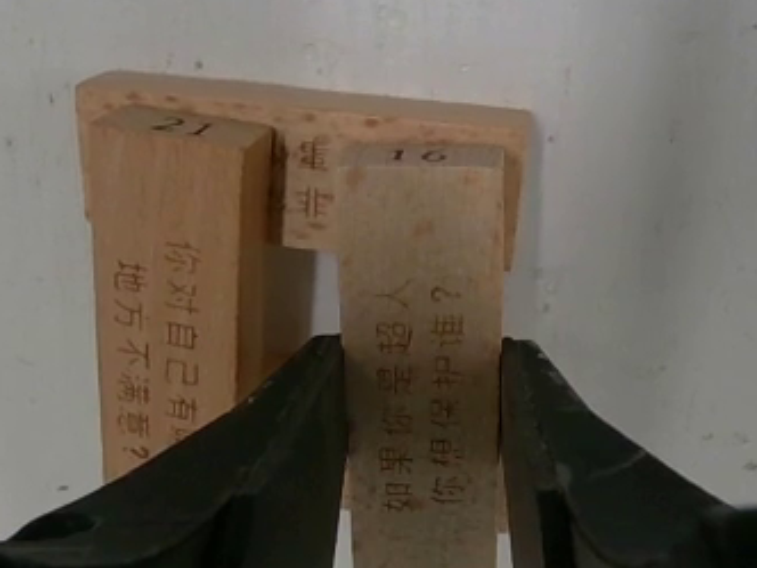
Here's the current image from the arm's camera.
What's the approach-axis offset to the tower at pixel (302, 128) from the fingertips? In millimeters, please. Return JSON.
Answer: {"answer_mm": 24}
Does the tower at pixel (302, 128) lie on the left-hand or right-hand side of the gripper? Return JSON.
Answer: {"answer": "left"}
